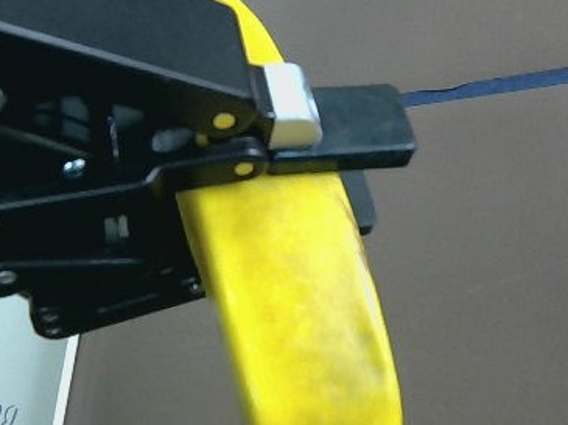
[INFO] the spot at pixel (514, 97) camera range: 421 millimeters
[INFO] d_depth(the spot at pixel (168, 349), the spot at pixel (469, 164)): 92 millimeters
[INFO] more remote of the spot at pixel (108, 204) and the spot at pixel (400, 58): the spot at pixel (400, 58)
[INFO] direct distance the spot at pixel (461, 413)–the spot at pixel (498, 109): 175 millimeters
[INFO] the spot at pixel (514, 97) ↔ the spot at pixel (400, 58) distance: 83 millimeters
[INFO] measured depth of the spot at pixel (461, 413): 391 millimeters
